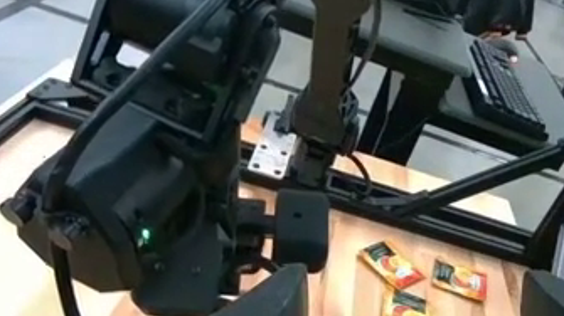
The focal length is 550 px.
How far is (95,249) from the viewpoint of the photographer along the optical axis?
0.258m

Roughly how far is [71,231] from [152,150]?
51 mm

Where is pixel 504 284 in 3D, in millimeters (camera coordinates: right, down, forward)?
(309, 177, 712)

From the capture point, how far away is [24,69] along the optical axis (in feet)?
8.237

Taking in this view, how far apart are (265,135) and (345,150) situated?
155mm

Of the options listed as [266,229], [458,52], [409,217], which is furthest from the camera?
[458,52]

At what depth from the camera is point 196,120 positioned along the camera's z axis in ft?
0.905

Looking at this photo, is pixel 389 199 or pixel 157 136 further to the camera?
pixel 389 199

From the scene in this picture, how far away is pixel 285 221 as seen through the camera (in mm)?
390

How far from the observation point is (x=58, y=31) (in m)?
2.885

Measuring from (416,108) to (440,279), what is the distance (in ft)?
1.465

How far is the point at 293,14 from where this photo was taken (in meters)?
1.026

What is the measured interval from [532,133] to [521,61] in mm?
455

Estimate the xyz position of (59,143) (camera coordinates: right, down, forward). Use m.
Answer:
(-0.274, -0.016, 0.741)

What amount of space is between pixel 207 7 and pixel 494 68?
3.538 feet

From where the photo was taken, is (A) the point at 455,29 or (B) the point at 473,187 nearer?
(B) the point at 473,187

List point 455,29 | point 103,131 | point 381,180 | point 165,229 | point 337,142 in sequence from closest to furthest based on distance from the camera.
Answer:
point 103,131, point 165,229, point 337,142, point 381,180, point 455,29

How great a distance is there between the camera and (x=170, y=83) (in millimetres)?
275

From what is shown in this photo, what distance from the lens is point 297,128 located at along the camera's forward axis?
704 millimetres

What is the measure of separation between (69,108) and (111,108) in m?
0.572

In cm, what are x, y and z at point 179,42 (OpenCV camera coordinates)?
(-4.3, -4.9, 24.8)

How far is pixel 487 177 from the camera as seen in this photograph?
704 millimetres

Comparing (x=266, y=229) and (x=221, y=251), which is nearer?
(x=221, y=251)
